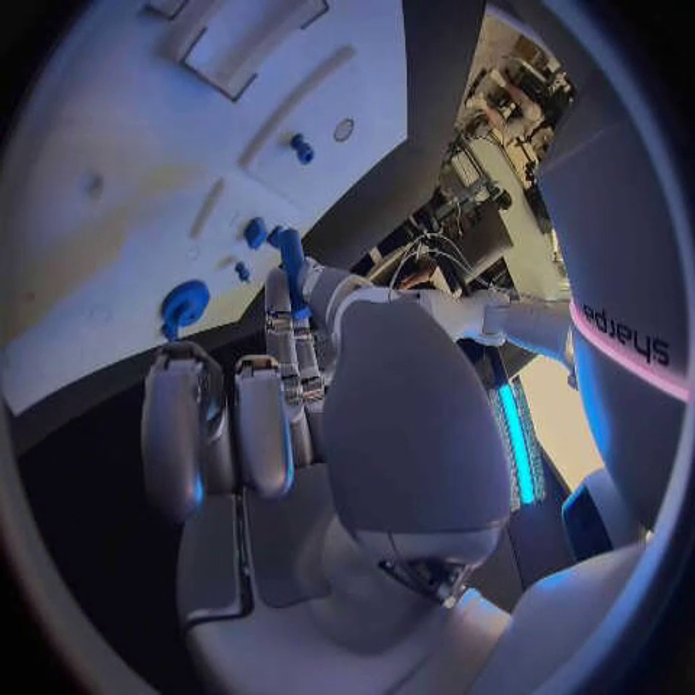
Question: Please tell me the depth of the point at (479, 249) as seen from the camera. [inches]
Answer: around 45.3 inches

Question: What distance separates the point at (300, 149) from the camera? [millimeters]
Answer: around 127 millimeters

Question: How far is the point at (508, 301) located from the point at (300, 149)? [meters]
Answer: around 0.504 meters

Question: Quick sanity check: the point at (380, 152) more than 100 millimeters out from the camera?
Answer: yes

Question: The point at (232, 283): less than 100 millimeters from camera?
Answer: no

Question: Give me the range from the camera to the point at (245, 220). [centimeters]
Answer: around 17.1 centimeters

